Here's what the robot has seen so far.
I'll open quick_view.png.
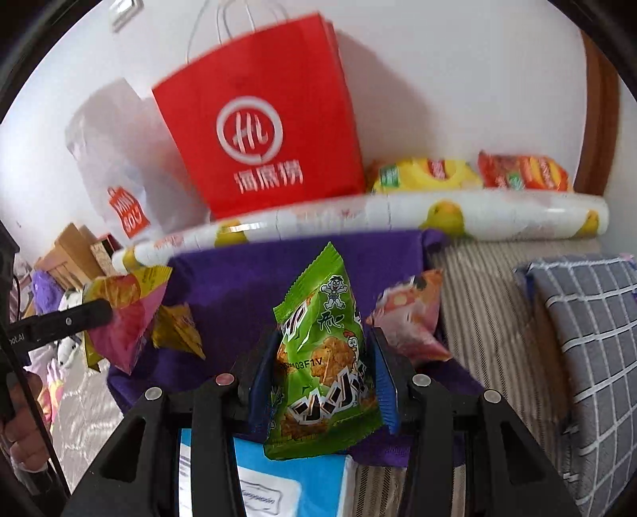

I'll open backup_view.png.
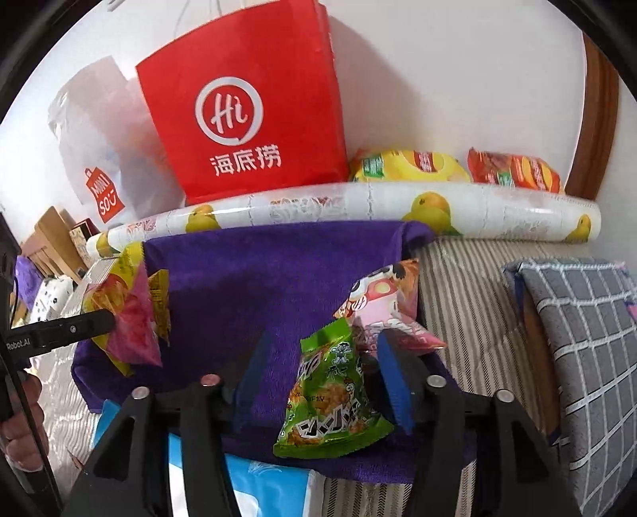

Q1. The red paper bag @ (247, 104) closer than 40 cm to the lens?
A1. yes

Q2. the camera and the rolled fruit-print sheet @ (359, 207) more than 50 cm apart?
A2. no

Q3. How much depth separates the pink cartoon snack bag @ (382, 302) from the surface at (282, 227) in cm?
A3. About 11 cm further away.

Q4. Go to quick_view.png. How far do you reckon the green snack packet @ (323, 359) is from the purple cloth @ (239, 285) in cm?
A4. About 22 cm apart.

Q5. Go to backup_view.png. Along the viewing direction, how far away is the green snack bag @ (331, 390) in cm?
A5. Roughly 12 cm.

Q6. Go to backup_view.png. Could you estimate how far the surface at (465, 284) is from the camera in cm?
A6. Roughly 21 cm.

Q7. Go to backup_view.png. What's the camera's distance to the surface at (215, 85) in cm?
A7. Roughly 19 cm.

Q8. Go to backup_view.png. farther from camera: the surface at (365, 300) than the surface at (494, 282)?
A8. no

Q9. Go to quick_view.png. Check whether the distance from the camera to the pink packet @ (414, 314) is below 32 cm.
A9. yes

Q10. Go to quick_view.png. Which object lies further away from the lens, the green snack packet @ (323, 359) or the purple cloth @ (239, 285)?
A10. That would be the purple cloth.

